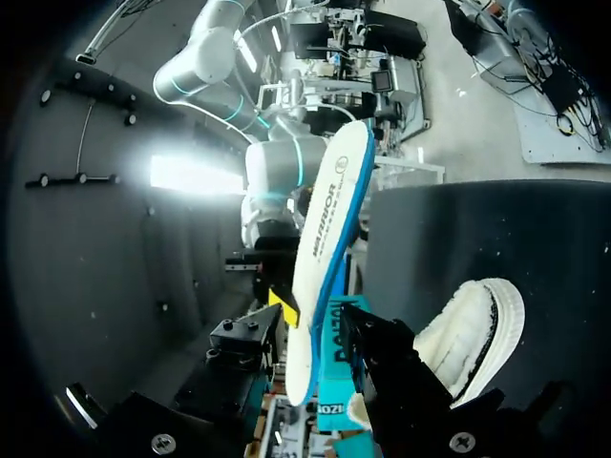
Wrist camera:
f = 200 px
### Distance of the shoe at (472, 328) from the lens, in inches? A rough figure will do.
6 inches

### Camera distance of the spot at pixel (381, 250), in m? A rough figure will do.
0.54 metres

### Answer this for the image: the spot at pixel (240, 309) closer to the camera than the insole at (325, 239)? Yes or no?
No

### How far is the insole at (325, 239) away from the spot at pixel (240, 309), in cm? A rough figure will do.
573 centimetres

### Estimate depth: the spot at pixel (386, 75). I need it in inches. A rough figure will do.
49 inches

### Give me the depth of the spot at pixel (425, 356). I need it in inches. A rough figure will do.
7 inches

